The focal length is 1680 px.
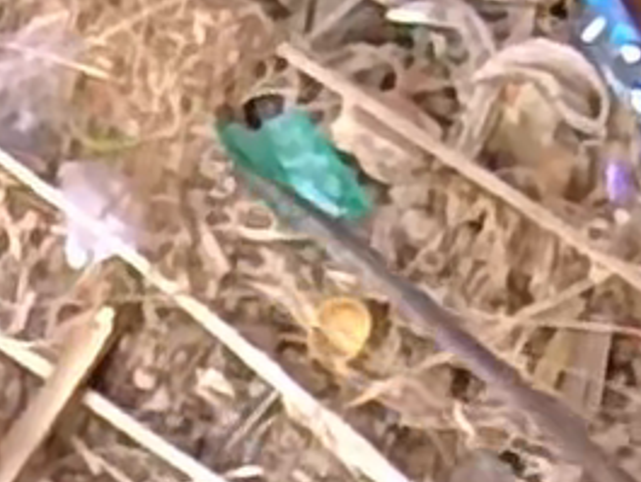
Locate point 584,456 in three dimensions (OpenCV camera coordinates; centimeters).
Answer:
(7.0, 5.8, 44.3)

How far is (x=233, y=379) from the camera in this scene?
1.034 metres

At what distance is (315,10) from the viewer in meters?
1.164

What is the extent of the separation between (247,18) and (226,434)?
29.9 centimetres

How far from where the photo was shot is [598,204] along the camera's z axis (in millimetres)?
1053

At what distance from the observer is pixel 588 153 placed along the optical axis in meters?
1.069

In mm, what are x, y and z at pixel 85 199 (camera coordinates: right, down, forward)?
(-147, -25, 1094)

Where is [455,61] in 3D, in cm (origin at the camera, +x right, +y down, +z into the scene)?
(9.0, -11.8, 111.3)

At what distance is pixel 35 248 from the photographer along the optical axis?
1117mm

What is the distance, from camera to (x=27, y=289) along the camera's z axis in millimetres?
1102

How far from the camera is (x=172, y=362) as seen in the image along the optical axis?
1048 mm

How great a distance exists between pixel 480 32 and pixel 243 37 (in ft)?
0.520

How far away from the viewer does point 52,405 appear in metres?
1.048

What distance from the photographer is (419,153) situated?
1070 millimetres
